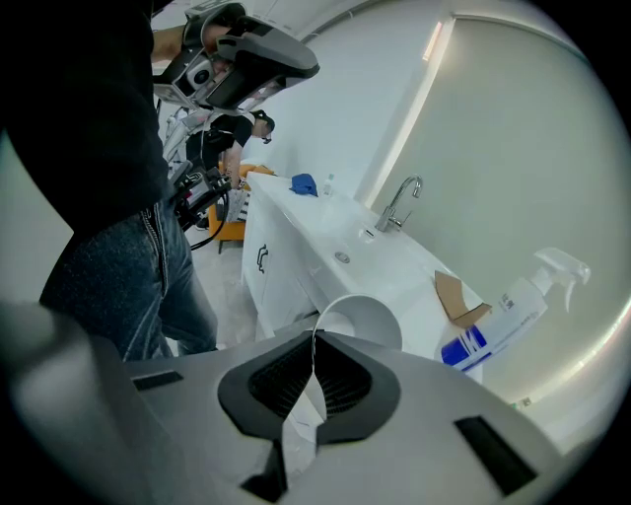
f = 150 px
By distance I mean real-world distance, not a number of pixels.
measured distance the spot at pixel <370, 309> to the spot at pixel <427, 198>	0.805m
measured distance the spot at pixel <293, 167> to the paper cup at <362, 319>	1.469m
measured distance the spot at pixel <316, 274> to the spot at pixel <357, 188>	0.682m
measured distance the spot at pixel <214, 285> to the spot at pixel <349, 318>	1.148m
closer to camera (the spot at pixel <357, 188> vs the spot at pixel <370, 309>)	the spot at pixel <370, 309>
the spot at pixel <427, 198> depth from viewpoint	0.623m
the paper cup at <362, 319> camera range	0.126m
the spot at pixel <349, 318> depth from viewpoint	0.130m
